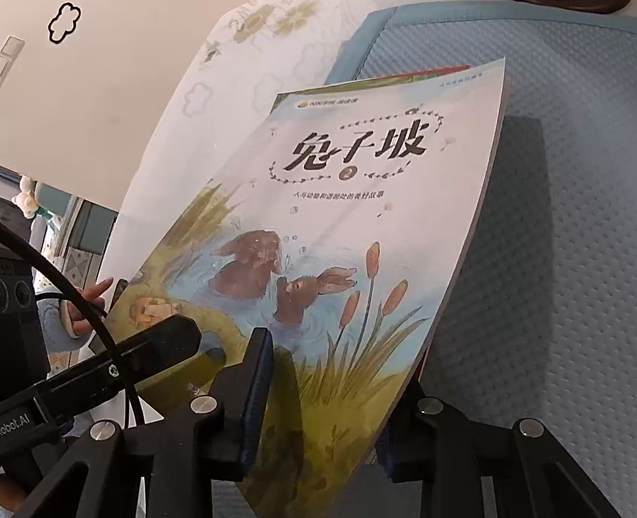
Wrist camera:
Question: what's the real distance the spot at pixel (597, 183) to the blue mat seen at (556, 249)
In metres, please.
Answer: My estimate is 0.035 metres.

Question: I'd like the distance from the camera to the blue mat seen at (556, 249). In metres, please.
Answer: The depth is 0.115 metres.

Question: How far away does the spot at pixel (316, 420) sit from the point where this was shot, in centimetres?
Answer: Depth: 9.1 centimetres.

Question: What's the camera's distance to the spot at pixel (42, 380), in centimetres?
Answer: 11.9 centimetres from the camera.

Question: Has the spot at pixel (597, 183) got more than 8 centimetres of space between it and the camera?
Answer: yep

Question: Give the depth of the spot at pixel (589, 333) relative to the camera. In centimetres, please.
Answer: Its depth is about 10.0 centimetres.

